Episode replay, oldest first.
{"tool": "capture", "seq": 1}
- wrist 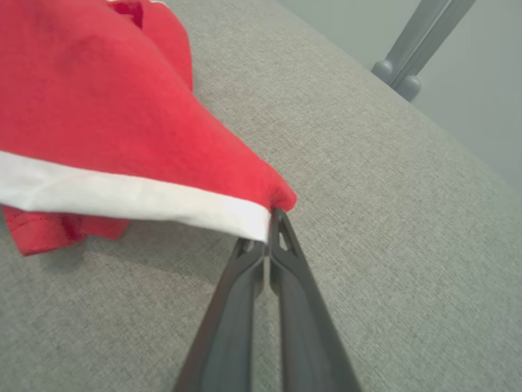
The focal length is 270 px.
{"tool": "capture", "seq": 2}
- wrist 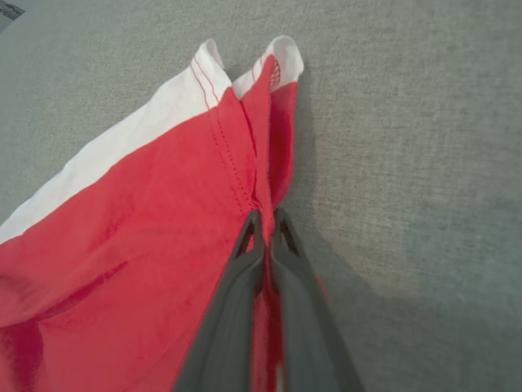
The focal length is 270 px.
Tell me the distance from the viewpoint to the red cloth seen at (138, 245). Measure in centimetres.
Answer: From the look of it, the red cloth seen at (138, 245) is 14.3 cm from the camera.
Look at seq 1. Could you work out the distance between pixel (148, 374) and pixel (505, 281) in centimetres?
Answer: The vector from pixel (148, 374) to pixel (505, 281) has a length of 23.3 cm.
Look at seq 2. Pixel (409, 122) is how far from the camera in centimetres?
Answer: Relative to the camera, pixel (409, 122) sits at a depth of 10.2 cm.
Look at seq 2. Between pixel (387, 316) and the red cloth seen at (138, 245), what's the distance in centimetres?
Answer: The estimated distance from the red cloth seen at (138, 245) to pixel (387, 316) is 12.1 cm.
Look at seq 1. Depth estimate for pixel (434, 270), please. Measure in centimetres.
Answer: The distance from the camera to pixel (434, 270) is 17.4 cm.
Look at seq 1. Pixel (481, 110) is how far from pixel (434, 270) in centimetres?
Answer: The real-world distance between pixel (434, 270) and pixel (481, 110) is approximately 47.0 cm.
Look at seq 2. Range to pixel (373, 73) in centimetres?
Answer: The estimated depth of pixel (373, 73) from the camera is 11.1 cm.
